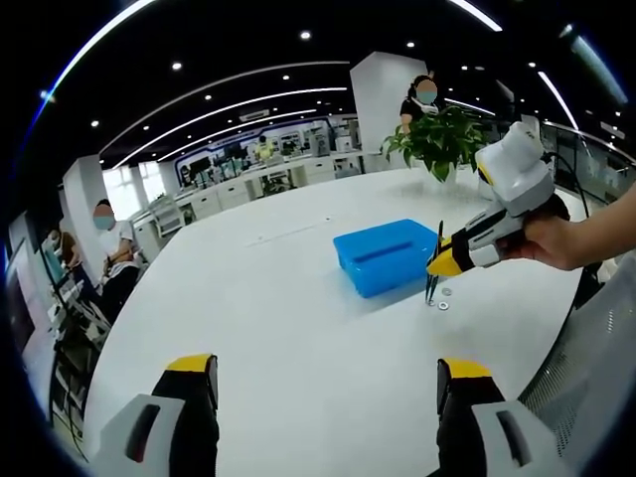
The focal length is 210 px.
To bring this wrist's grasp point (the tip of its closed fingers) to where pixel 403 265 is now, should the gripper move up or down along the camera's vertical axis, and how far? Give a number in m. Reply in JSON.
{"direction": "up", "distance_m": 0.045}

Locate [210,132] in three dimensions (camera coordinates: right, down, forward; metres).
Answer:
(-3.023, -3.142, 3.994)

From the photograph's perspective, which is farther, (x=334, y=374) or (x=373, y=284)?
(x=373, y=284)

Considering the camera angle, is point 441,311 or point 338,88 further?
point 338,88

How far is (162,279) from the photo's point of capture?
46.7 centimetres

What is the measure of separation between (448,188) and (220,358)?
87.1 cm

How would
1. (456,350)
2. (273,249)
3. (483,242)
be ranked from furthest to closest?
(273,249) > (456,350) > (483,242)

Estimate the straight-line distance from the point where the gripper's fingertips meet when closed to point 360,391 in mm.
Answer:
111

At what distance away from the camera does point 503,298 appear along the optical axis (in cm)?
23.8

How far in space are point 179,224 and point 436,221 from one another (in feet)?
9.103

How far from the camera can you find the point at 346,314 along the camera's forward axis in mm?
285

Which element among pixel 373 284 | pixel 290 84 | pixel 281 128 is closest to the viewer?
pixel 373 284

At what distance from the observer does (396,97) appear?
215.1cm

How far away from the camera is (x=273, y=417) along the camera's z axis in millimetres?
167

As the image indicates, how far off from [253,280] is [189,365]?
12.92 inches

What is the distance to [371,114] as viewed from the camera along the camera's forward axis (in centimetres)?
268.6

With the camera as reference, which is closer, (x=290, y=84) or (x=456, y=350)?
(x=456, y=350)

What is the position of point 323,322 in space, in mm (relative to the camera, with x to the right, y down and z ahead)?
(-8, 90, 279)

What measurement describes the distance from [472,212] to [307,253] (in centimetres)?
49.6

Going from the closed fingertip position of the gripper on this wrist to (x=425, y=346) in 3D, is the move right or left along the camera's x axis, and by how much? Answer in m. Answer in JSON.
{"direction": "right", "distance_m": 0.111}

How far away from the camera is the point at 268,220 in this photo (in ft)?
2.273

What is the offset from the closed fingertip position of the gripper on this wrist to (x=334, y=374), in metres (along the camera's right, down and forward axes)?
(0.002, 0.072, 0.093)

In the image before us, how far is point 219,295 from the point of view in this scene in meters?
0.367

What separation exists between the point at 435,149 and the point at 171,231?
9.386 ft

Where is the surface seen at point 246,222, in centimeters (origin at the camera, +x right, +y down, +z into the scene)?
(-30.6, -12.8, 72.8)

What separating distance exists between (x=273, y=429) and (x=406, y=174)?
3.815ft

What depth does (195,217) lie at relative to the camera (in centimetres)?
227.6
